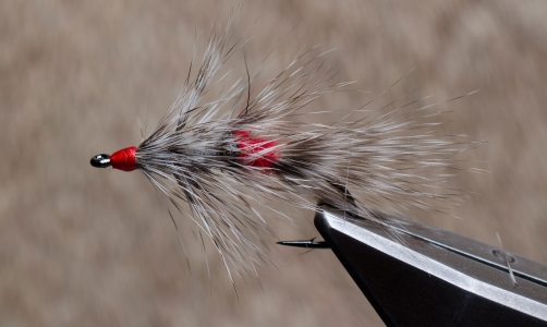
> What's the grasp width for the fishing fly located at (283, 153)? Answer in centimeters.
About 2.6 centimeters.
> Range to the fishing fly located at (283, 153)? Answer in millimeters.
About 72 millimeters.
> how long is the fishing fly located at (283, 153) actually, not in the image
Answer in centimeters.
About 4.1 centimeters.
